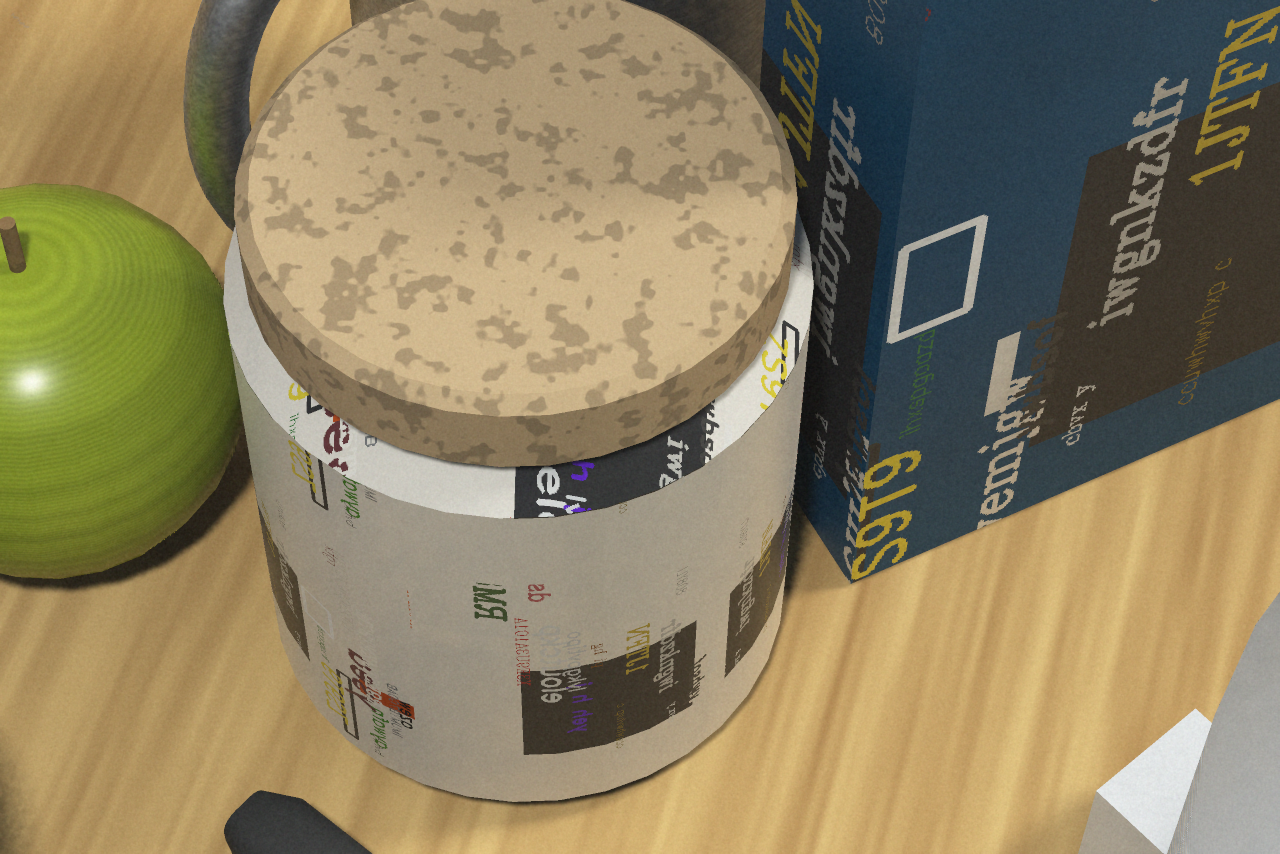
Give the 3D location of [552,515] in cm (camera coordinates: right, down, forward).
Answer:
(-1.1, 1.1, 37.7)

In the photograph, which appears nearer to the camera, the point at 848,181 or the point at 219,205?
the point at 848,181

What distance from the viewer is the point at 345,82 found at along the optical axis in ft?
1.292

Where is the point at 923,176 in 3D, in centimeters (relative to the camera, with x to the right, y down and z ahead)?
(3.8, -3.3, 38.9)

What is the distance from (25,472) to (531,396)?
101 millimetres

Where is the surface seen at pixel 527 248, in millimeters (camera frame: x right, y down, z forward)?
(-15, -23, 378)

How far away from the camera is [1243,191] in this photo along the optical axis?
433 millimetres

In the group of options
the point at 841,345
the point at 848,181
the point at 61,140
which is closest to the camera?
the point at 848,181

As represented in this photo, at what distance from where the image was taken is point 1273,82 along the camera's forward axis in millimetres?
413

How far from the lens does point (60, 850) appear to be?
0.441 m

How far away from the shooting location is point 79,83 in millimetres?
531

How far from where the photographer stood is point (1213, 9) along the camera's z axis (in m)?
0.392

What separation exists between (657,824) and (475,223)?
0.364ft

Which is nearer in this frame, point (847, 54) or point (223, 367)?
point (847, 54)

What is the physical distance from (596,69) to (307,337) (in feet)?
0.190

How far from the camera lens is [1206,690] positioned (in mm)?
459

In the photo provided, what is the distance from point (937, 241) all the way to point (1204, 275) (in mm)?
63

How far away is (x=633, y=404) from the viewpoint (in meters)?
0.368

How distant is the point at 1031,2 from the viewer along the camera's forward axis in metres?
0.371

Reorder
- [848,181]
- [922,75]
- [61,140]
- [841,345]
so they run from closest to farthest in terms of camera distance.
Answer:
[922,75]
[848,181]
[841,345]
[61,140]

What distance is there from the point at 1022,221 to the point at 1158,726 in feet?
0.303

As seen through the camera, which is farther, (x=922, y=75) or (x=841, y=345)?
(x=841, y=345)
